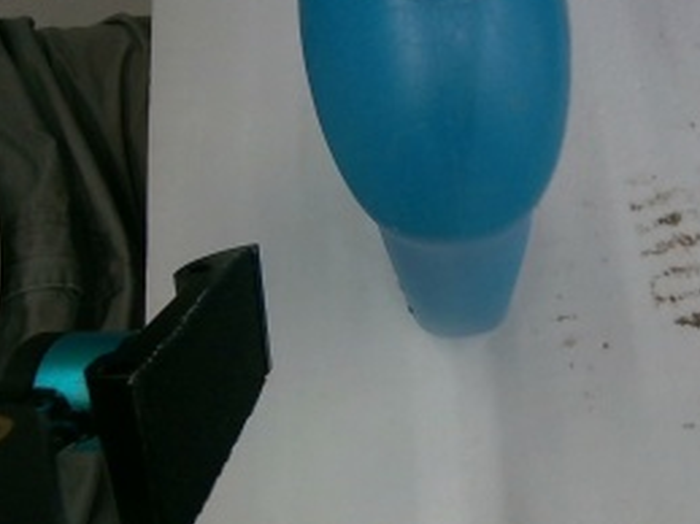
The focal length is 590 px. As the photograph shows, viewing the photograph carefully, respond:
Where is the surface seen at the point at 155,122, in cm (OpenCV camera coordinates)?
(-9.7, -7.1, 31.0)

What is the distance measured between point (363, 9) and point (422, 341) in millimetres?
175

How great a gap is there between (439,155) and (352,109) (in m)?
0.02

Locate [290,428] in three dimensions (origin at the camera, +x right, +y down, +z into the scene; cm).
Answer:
(-2.4, 7.0, 25.5)

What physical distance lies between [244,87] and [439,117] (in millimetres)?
226

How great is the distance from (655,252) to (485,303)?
10.1cm

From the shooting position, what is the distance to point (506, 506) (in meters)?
0.23

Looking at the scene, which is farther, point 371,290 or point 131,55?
point 131,55

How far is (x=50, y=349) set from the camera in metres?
0.08

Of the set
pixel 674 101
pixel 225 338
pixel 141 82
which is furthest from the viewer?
pixel 141 82

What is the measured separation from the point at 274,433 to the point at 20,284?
0.15 meters

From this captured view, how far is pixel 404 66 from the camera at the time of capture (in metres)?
0.10

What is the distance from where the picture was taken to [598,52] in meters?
0.27

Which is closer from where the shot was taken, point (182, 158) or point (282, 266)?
point (282, 266)

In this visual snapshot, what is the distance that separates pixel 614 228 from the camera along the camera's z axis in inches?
9.77

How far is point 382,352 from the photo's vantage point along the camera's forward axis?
255 millimetres

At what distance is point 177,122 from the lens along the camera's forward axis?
30.8cm

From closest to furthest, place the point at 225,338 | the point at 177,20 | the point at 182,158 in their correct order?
the point at 225,338, the point at 182,158, the point at 177,20

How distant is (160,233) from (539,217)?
177 mm

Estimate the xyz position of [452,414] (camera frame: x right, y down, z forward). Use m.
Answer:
(0.043, 0.063, 0.242)

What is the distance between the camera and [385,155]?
107 millimetres

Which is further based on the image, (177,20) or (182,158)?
(177,20)

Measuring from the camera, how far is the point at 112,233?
13.54 inches
